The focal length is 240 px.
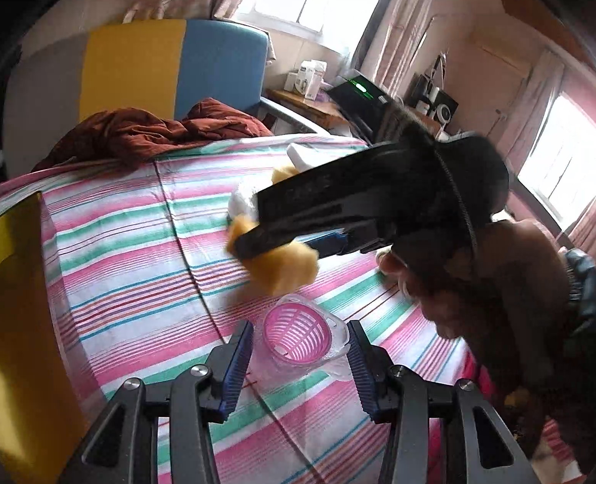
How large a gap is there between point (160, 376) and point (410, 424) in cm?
15.0

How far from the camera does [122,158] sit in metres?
0.263

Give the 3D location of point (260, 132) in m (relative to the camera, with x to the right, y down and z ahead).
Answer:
(-0.106, -0.317, 0.620)

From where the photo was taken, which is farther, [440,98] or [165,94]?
[440,98]

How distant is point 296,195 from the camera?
0.368 feet

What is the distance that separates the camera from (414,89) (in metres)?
1.881

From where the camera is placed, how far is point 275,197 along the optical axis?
117mm

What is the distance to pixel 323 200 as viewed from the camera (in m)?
0.105

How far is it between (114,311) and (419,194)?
21.7cm

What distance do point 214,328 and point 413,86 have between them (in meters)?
2.729

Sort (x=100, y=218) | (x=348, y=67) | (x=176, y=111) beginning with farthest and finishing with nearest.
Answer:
(x=348, y=67), (x=176, y=111), (x=100, y=218)

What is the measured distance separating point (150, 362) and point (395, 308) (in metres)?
0.238

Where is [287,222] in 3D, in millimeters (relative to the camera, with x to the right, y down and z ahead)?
(-5, -10, 116)

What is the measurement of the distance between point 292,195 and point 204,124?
13.57 inches

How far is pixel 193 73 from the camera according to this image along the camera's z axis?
2.170 feet

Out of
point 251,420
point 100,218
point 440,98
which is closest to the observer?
point 251,420

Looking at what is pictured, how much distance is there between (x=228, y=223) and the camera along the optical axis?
25.6cm

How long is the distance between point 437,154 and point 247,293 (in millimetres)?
173

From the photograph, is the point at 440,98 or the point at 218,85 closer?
the point at 218,85

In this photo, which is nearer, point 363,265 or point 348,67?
point 363,265

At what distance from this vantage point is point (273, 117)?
4.075 ft

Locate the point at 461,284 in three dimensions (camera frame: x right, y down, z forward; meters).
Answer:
(0.084, 0.020, 0.099)

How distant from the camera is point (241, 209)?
9.75 inches
